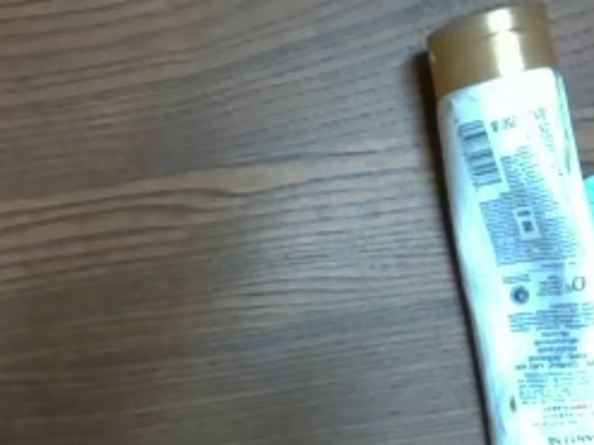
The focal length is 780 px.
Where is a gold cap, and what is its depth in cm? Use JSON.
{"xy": [489, 44], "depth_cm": 29.4}
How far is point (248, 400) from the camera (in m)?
0.346
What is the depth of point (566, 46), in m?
0.337
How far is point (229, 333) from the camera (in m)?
0.343
